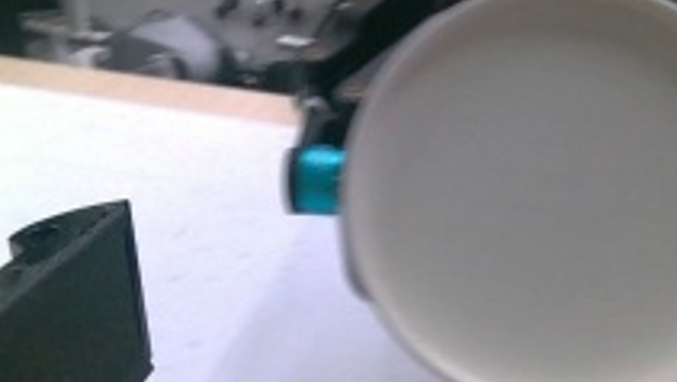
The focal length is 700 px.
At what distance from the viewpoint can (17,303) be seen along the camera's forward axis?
0.233ft

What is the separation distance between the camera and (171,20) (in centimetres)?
214.2

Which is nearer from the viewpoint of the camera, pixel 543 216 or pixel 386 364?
pixel 543 216

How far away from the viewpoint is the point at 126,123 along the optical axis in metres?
0.57

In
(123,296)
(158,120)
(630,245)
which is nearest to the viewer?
(123,296)

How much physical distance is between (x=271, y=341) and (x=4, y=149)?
0.28 m

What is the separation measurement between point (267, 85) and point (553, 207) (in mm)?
1879

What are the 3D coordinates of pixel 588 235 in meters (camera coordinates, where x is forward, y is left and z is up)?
(0.121, -0.045, -0.008)

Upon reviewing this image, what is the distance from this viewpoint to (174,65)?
1.97 m

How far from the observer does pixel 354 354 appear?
335 millimetres

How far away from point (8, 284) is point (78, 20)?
2776 mm

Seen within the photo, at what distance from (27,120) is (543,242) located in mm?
517

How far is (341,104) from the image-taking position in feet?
0.54

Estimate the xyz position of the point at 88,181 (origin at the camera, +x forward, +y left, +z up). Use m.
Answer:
(0.475, 0.163, 0.006)

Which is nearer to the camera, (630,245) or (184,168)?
(630,245)

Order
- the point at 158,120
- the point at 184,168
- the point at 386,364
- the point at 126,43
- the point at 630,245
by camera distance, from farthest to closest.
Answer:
1. the point at 126,43
2. the point at 158,120
3. the point at 184,168
4. the point at 386,364
5. the point at 630,245

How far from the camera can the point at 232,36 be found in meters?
2.78

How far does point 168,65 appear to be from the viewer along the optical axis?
197.3 cm

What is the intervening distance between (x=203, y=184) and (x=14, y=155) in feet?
0.43

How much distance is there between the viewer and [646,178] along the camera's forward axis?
12.0 centimetres

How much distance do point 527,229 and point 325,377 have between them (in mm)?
217

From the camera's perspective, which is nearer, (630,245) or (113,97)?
(630,245)

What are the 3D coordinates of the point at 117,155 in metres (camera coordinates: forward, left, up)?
(0.511, 0.155, 0.025)
